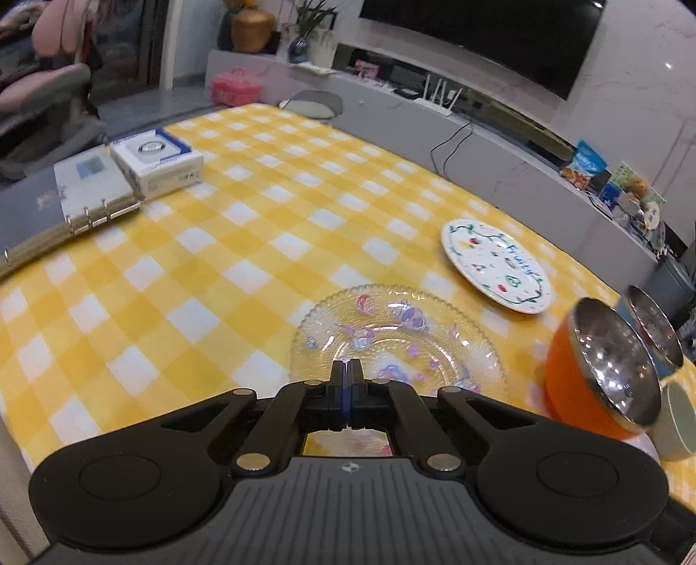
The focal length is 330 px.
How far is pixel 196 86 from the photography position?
5.961 feet

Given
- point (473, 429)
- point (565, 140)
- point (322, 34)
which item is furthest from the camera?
point (322, 34)

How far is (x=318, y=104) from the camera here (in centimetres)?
117.8

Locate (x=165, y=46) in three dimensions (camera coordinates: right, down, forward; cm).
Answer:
(-125.9, -167.6, 148.0)

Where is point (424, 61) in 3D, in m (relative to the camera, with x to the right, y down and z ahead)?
(0.408, -1.234, 1.400)

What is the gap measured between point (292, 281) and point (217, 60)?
7.415ft

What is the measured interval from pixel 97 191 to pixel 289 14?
2.064m

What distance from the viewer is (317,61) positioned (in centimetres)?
156.2

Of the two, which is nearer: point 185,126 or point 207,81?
point 185,126

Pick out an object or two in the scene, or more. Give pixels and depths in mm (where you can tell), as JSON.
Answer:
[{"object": "ring binder", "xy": [83, 200]}, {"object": "white box", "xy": [157, 165], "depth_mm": 258}, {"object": "clear glass plate", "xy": [400, 343]}]

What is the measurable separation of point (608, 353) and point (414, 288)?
0.192 m

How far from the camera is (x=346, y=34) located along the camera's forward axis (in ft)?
4.824

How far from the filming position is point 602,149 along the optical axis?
46.62 inches

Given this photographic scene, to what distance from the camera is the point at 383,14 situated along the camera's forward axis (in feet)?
4.098

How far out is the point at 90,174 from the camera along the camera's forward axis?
0.765 ft

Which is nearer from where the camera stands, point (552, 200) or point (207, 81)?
point (552, 200)

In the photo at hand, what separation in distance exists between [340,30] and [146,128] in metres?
1.225

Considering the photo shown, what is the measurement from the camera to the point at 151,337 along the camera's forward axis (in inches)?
6.99
